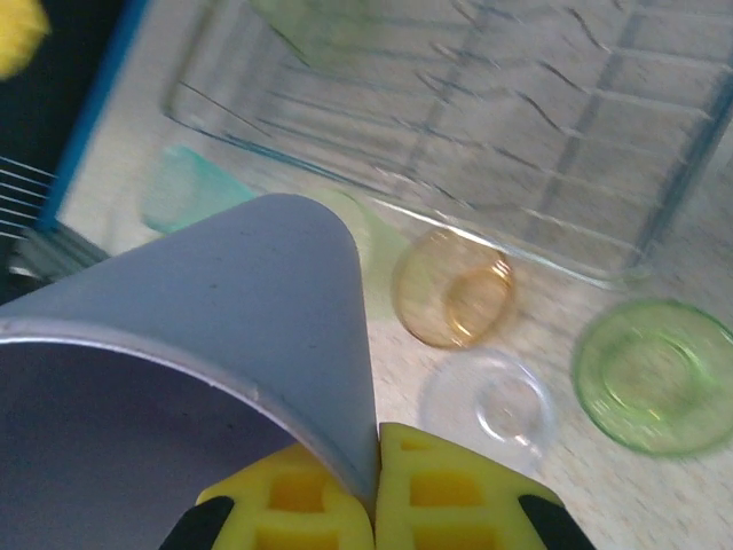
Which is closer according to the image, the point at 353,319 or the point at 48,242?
the point at 353,319

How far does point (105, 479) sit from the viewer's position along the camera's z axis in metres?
0.106

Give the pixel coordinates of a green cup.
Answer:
[653, 372]

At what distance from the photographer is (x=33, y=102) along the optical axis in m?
0.656

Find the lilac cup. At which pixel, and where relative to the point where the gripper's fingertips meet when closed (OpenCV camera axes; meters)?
(218, 309), offset (-0.024, -0.030, -0.025)

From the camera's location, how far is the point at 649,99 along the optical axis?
305 mm

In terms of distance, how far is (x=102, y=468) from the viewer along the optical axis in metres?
0.106

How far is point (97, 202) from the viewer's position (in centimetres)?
62.1

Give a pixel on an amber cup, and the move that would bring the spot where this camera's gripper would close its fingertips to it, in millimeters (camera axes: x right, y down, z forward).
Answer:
[455,287], offset (66, -29, 252)

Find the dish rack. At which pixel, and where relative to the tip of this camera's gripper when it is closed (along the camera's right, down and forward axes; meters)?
(458,126), offset (0.074, -0.162, 0.279)

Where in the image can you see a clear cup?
(493,407)

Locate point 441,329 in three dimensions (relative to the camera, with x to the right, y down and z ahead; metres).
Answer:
(0.056, 0.038, 0.344)

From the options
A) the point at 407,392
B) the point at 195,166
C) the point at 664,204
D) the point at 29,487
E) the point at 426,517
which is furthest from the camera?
the point at 195,166

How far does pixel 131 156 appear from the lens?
60.1 cm

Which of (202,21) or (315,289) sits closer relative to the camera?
(315,289)

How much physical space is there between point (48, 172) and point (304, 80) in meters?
0.498

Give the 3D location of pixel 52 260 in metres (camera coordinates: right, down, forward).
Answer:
(-0.462, -0.028, 0.649)

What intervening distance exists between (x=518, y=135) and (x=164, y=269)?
32.9 cm

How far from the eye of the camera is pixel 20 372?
89mm

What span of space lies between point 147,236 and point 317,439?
22.09 inches

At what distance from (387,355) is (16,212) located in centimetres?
66.9

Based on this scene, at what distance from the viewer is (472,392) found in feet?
1.064
